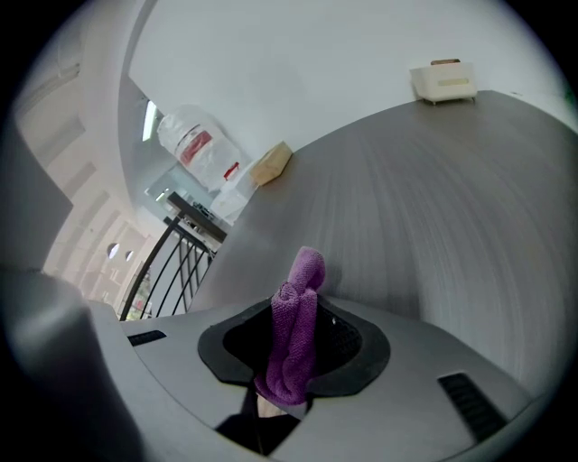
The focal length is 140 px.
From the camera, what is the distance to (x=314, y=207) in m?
0.249

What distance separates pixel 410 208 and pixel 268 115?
0.679 m

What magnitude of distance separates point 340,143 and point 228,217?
0.641 metres

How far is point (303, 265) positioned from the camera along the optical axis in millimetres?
108

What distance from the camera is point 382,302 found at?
0.101m

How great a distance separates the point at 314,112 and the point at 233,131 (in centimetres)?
42.7

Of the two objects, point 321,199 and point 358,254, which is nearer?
point 358,254

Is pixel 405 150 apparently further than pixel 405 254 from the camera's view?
Yes

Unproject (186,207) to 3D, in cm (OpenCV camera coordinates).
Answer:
(-145.7, -28.8, 152.6)

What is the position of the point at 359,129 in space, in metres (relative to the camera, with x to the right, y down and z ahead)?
(0.218, -0.335, 0.372)

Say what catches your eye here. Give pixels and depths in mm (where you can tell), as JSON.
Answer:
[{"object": "cream box", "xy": [442, 82]}, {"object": "purple cloth", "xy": [297, 335], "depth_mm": 80}, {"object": "tan block", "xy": [272, 163], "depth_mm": 486}, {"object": "plastic bag", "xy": [194, 140], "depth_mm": 446}]

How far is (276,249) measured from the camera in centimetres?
23.8

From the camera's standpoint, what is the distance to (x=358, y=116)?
1.442 ft

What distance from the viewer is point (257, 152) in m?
0.675

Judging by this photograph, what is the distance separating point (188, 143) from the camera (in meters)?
0.442

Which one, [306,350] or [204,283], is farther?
[204,283]

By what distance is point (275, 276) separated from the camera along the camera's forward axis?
200 mm

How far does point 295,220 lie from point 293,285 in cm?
17.0
